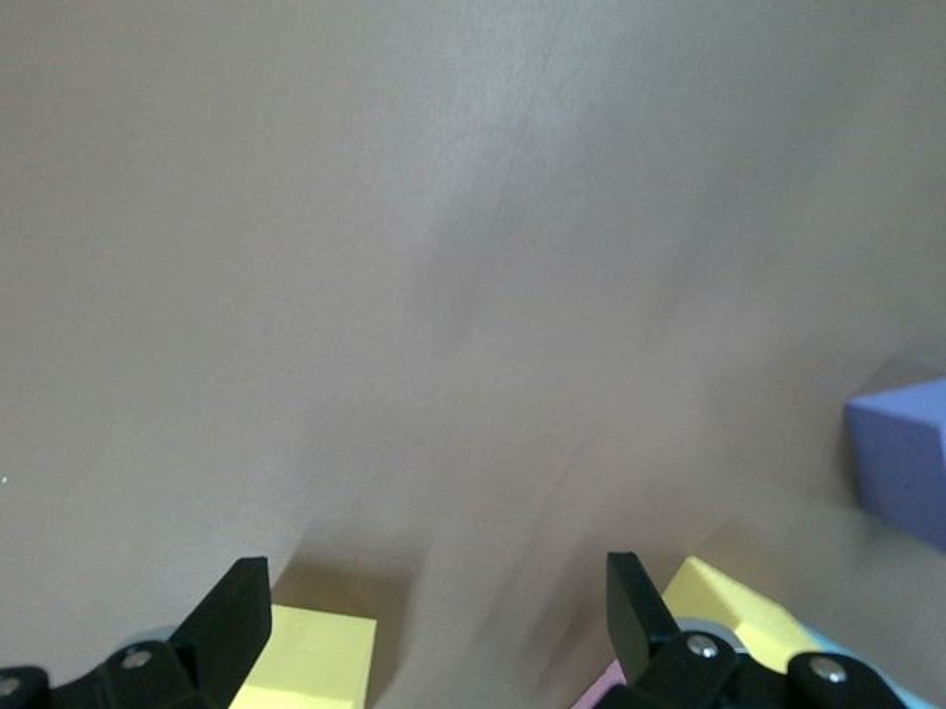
After the wrist spins the camera half a turn around its viewing axis, where would the yellow block located at (314,665) be relative to the purple block located at (897,427): right or left?
=> Right
Sideways bump of the purple block located at (897,427) with the gripper: leading edge is right or left, camera view?
=> Right
Nudging the yellow block located at (314,665) so it sits nearer the image's vertical centre line means moving it which way, left or right?
=> Right
